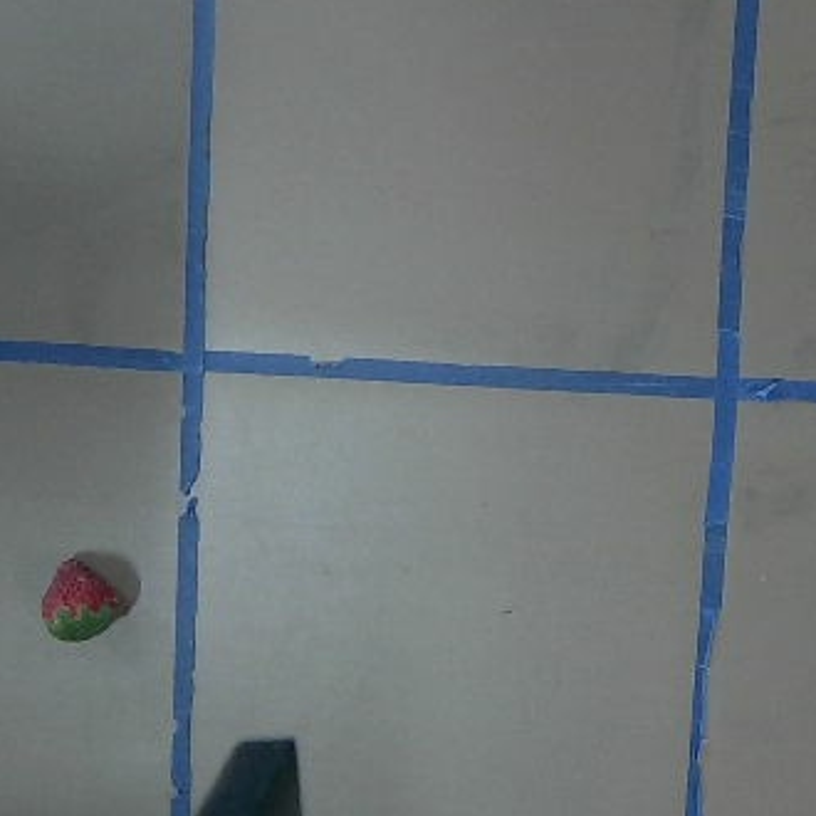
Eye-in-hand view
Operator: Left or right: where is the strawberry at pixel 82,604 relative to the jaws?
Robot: Left
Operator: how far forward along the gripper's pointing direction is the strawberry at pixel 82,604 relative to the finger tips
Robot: 34.7 cm
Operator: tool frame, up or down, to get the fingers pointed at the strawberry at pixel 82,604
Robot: Down
